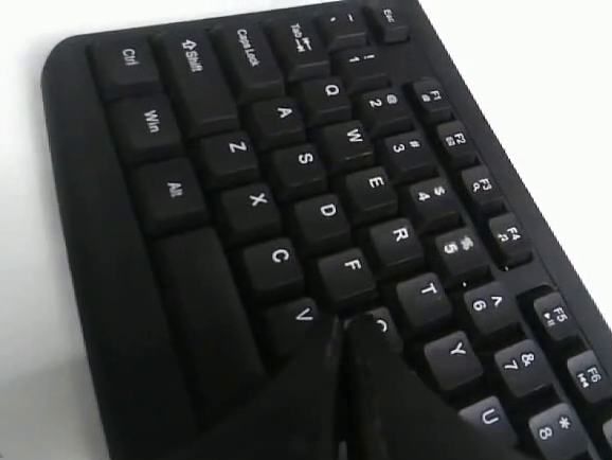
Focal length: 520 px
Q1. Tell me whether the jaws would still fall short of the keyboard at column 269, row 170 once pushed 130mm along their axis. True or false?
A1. false

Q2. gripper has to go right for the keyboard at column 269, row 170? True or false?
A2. false

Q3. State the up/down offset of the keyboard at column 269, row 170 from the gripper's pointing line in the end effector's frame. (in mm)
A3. Go 35mm up.

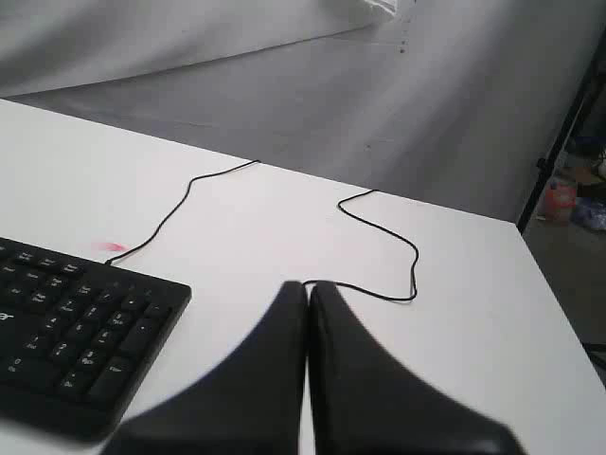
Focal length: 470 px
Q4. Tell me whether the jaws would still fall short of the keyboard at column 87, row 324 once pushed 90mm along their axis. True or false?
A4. true

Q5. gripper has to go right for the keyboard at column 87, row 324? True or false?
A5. false

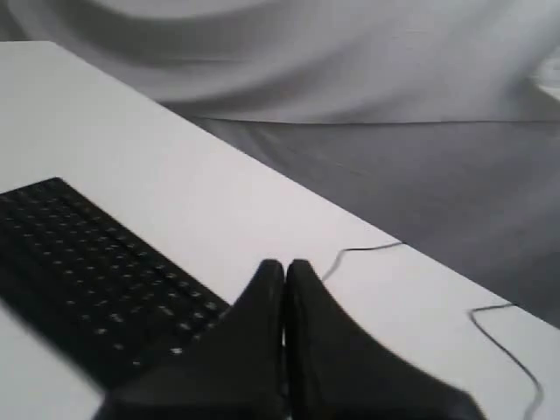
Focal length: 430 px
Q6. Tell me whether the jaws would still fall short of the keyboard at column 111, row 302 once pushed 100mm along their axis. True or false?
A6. true

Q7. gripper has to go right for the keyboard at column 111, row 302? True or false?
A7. false

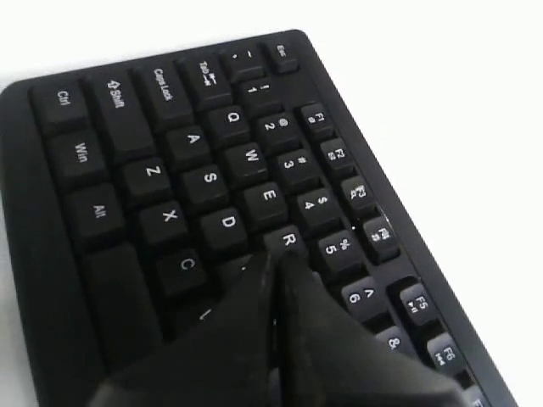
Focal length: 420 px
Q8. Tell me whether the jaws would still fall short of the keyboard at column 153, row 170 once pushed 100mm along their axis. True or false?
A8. false

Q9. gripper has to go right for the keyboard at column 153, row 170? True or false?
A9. false

